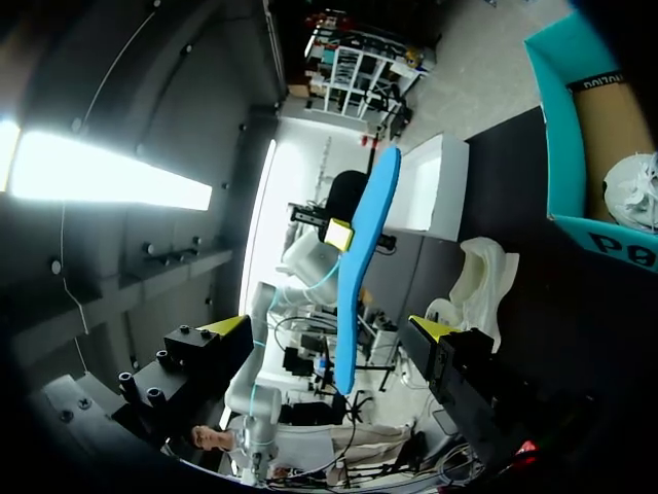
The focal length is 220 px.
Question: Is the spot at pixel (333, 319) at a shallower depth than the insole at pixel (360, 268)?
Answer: no

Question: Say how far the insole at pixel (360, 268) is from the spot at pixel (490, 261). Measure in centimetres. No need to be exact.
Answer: Approximately 29 centimetres.

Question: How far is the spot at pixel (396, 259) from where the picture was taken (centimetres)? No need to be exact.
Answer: The depth is 93 centimetres.

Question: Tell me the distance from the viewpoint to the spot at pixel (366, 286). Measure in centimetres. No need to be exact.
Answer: About 129 centimetres from the camera.

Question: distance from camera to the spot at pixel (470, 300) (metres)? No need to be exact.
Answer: Around 0.30 metres.

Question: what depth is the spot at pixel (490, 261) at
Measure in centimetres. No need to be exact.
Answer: I'd estimate 30 centimetres.

